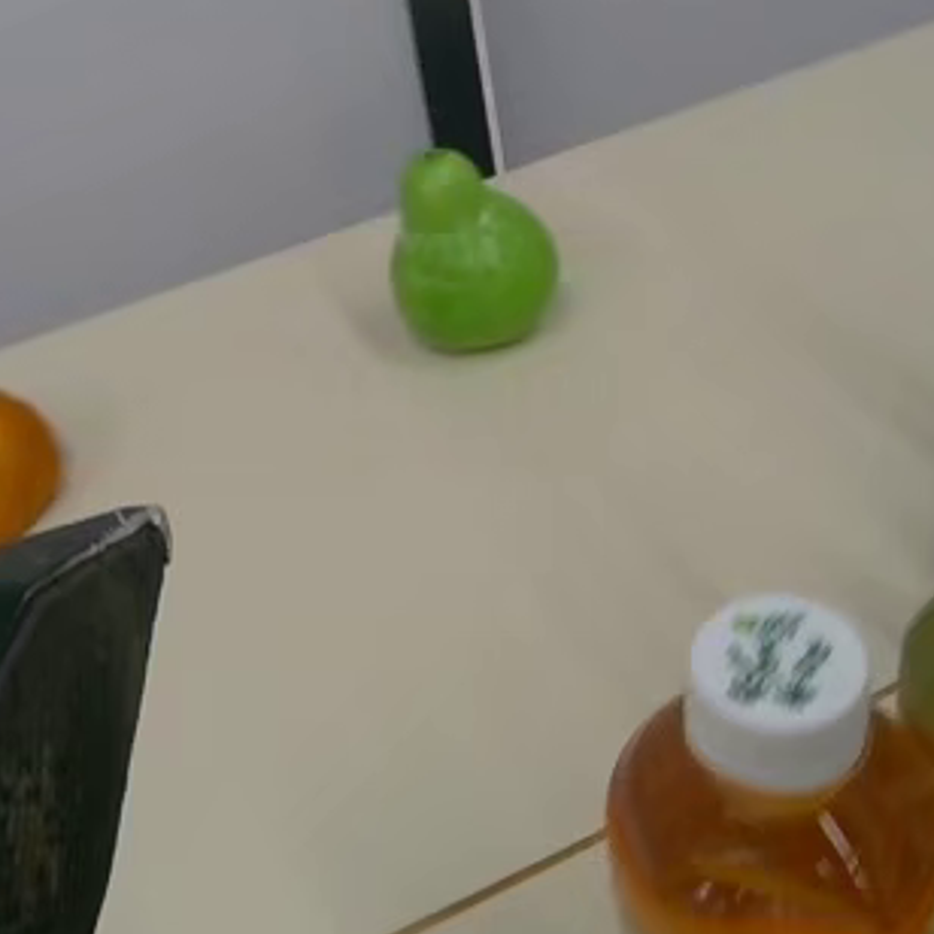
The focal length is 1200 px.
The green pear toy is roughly 7 centimetres across.
